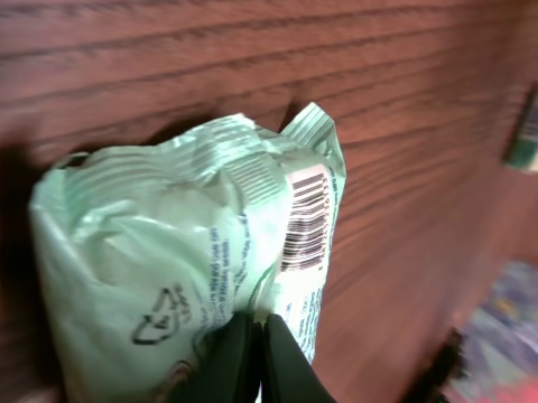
Q: To get the teal crinkled plastic snack packet located at (182, 227) out of the picture by the longest sideways route, do I slide it left or right?
A: Right
Q: Counting pixel columns from the left edge, does the barcode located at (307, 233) sit in a higher-numbered column than the teal crinkled plastic snack packet located at (182, 227)?
A: Yes
